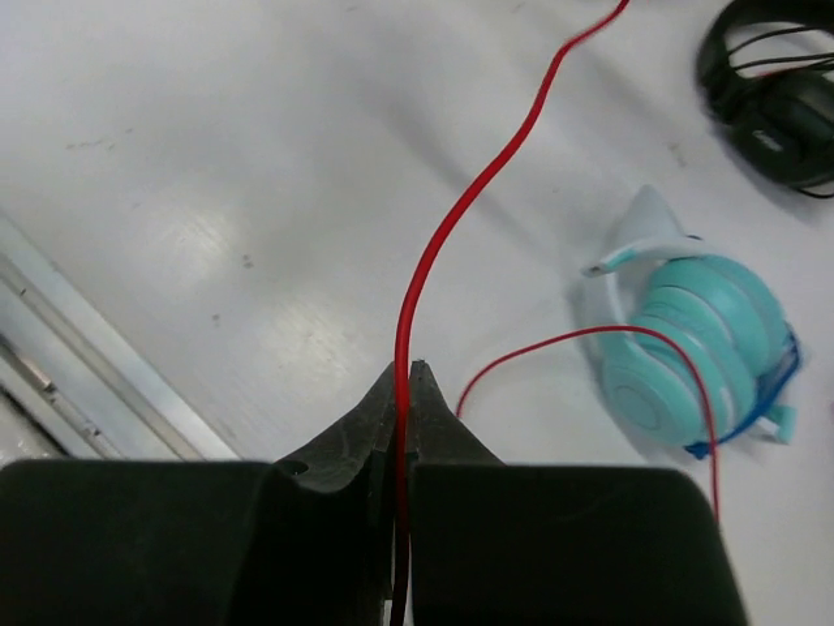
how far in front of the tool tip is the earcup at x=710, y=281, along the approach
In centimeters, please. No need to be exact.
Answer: Approximately 13 cm.
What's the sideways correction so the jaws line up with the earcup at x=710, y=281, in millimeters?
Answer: Right: 175 mm.
